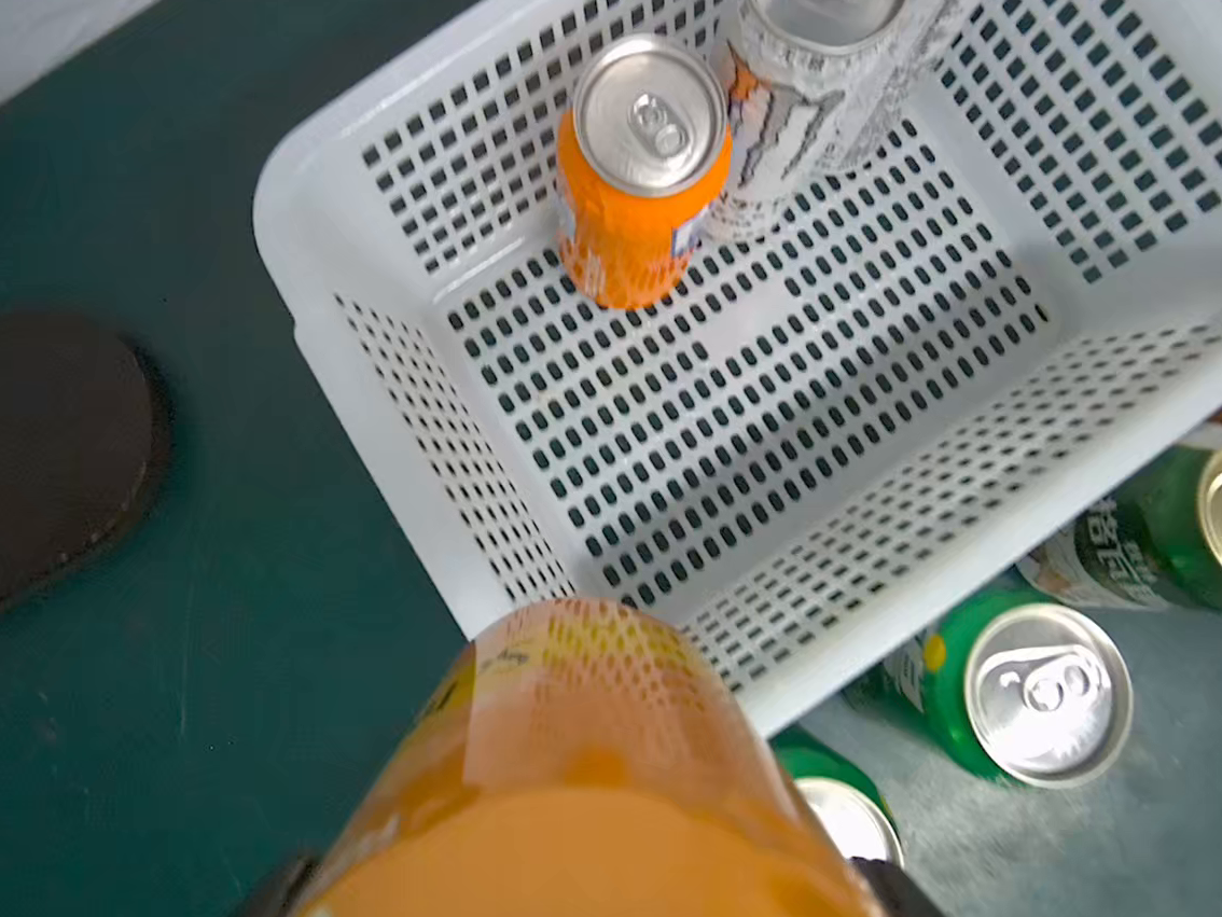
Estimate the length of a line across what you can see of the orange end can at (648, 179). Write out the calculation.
Actual size ≈ 5.8 cm
Edge pixels: (557, 138), (707, 206)
Size in the image = √((707 - 557)² + (206 - 138)²) = 165 px
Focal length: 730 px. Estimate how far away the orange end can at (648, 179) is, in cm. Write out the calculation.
Depth = focal length · actual size / size in the image = 730 · 5.8 / 165 = 25.7 cm
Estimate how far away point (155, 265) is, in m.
0.37
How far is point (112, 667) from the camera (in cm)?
35.1
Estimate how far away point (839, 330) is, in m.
0.36
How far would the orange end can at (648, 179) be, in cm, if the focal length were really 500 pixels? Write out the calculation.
Depth = focal length · actual size / size in the image = 500 · 5.8 / 165 = 17.6 cm
